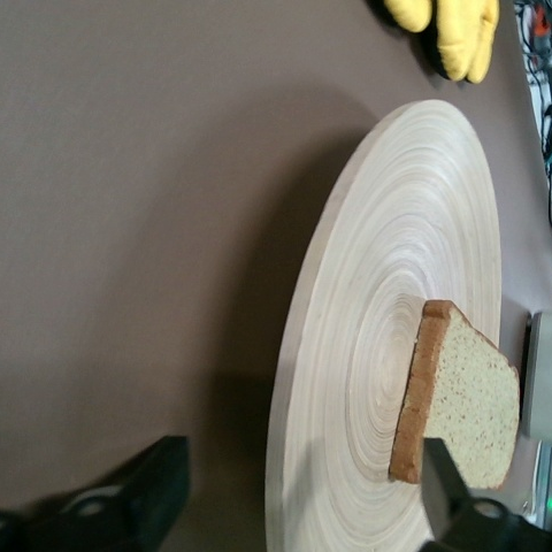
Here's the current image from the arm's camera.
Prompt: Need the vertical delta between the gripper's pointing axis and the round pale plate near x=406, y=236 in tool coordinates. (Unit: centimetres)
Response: up by 7.9 cm

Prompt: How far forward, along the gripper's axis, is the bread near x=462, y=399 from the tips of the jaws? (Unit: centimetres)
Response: ~13.1 cm

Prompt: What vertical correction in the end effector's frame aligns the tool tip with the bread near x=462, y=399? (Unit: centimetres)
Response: down by 2.9 cm

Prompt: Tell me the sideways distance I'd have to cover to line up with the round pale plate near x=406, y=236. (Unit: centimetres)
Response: right by 5.1 cm

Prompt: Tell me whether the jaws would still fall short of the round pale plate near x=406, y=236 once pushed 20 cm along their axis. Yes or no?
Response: no

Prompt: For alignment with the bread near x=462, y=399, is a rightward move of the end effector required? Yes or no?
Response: yes

